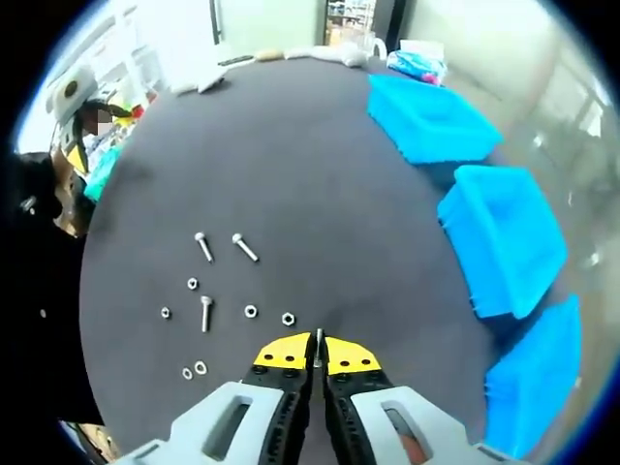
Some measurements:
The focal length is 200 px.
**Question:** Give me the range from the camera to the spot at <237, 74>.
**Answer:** It's 291 millimetres away.

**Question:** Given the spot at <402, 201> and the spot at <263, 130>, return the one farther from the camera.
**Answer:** The spot at <263, 130> is deeper.

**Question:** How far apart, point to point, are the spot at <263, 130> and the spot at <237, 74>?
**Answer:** ~254 millimetres

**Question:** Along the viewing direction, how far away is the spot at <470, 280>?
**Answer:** Depth: 134 millimetres.

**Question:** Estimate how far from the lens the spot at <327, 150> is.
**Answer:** I'd estimate 189 millimetres.

